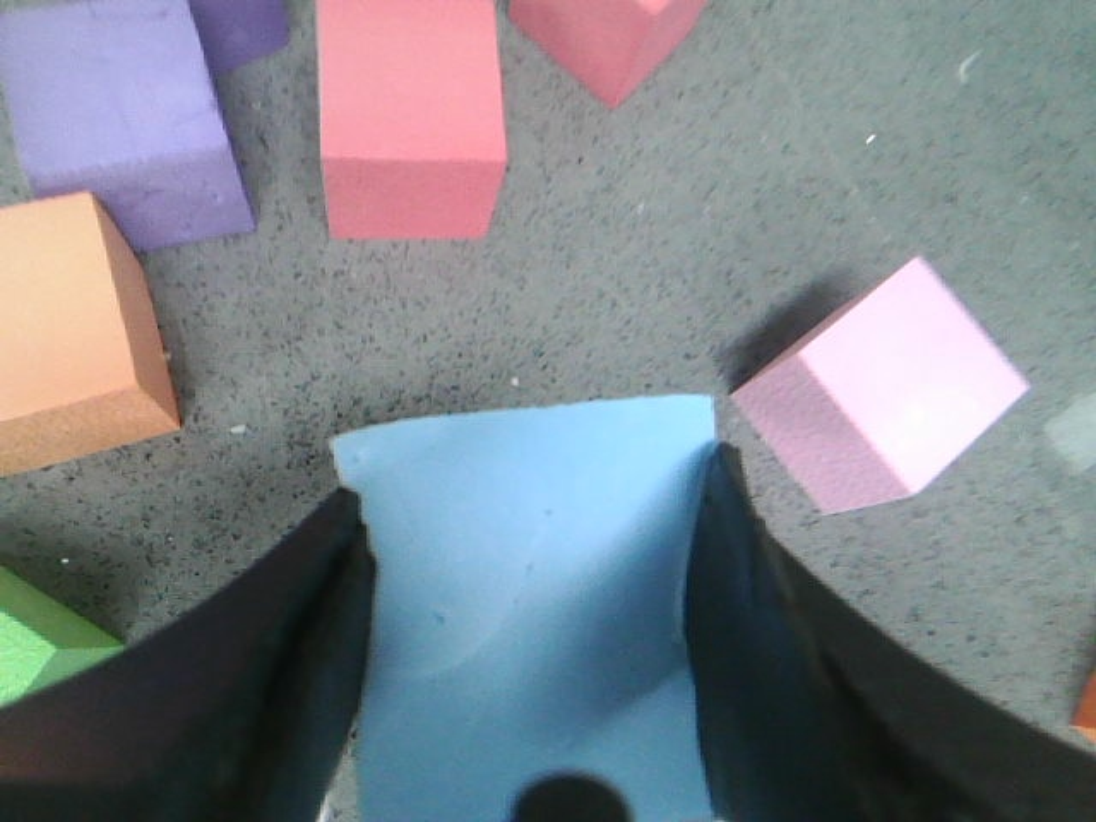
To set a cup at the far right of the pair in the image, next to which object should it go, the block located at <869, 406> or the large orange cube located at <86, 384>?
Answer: The block
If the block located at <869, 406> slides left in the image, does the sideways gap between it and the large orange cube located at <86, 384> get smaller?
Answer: Yes
